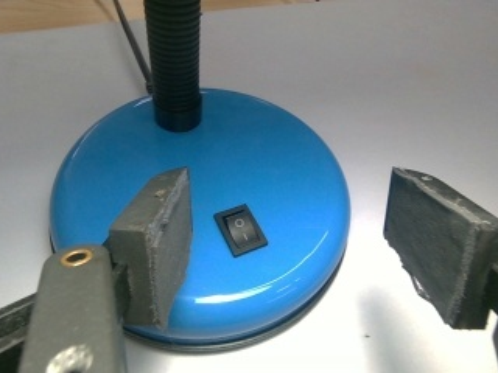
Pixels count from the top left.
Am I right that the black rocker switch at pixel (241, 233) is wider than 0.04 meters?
no

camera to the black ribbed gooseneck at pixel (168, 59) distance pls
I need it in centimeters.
14 centimeters

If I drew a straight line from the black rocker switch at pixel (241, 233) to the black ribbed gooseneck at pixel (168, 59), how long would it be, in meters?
0.08 meters

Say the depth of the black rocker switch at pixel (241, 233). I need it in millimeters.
135 millimeters

